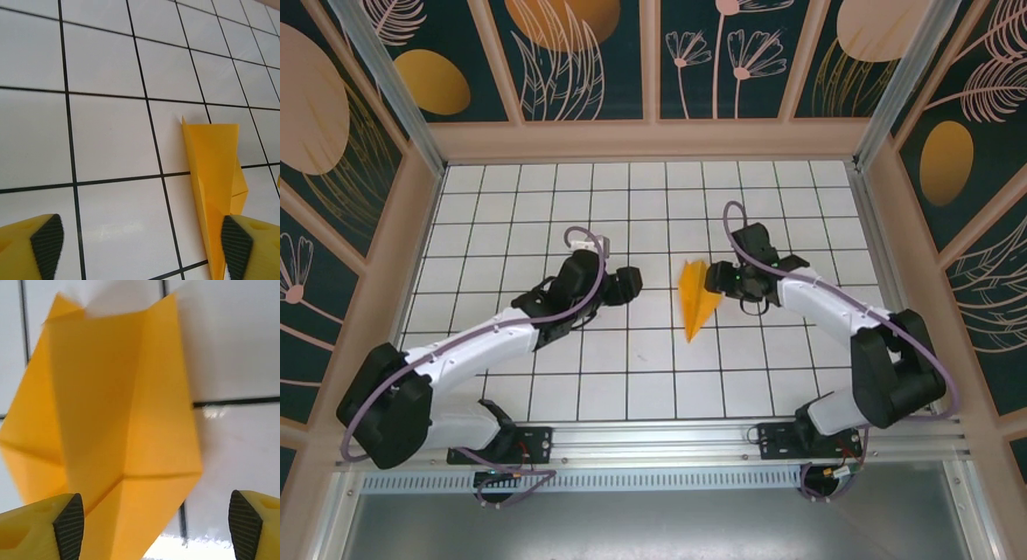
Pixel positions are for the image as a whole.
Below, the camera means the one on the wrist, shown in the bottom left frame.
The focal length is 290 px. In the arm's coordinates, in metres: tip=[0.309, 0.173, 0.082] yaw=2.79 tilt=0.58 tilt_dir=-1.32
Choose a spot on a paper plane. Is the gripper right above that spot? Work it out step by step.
Paper plane: pixel (113, 427)
Going straight down, the gripper lands at: (196, 465)
Offset right in the picture ≈ -0.043 m
Offset up in the picture ≈ 0.021 m
Picture right, in the arm's axes = (cos(yaw), sin(yaw)) = (cos(2.79), sin(2.79)) = (-0.939, 0.344)
Picture up, in the arm's axes = (-sin(yaw), cos(yaw)) = (-0.344, -0.939)
Move = offset right × picture right + offset up × picture up = -0.043 × (-0.939, 0.344) + 0.021 × (-0.344, -0.939) = (0.033, -0.035) m
New position = tip + move = (0.309, 0.173) + (0.033, -0.035) = (0.342, 0.138) m
Length of the move = √(0.033² + (-0.035)²) = 0.048 m
Lined up (within 0.02 m)? 0.048 ≥ 0.02, so no
